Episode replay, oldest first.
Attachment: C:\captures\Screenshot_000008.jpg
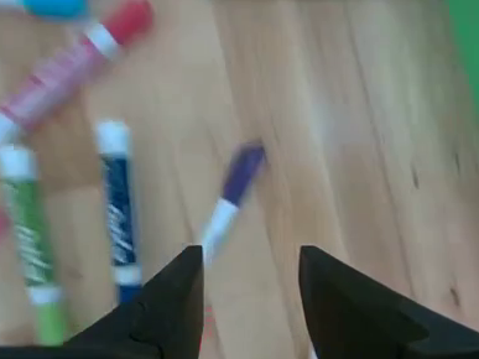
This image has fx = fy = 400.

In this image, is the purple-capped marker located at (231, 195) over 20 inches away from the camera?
no
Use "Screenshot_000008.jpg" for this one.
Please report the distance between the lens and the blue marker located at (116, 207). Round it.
9 inches
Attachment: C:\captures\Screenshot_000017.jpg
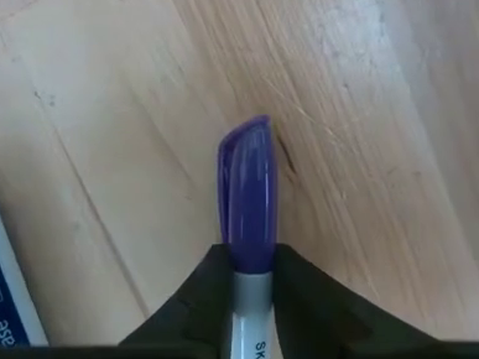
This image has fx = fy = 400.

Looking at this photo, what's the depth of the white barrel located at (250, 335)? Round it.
4 inches
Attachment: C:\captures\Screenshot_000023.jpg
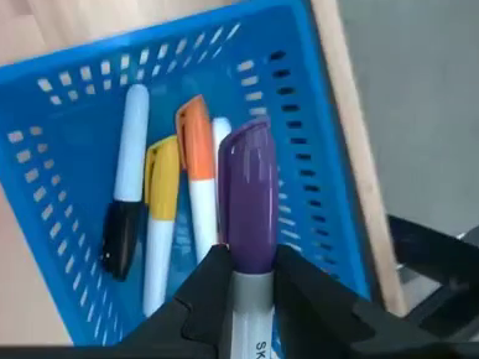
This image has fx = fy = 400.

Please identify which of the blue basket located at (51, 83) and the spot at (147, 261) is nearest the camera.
the blue basket located at (51, 83)
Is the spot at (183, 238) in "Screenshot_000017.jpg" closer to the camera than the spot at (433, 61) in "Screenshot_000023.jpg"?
yes
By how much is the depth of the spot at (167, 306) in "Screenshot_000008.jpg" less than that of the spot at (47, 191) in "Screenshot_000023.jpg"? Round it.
3 inches
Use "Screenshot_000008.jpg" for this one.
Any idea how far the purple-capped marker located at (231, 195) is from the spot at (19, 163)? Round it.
5 inches
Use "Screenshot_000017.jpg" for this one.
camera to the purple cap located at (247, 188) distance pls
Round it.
4 inches
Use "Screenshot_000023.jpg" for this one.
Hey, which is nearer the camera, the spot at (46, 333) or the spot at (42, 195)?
the spot at (42, 195)
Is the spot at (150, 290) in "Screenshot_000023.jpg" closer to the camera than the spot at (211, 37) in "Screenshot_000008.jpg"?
yes
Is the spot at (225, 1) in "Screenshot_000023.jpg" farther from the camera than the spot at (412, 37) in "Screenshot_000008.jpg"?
no
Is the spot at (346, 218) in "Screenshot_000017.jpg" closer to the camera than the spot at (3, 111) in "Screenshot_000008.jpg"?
yes
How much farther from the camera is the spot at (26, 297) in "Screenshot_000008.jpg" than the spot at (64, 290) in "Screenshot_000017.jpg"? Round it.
5 inches
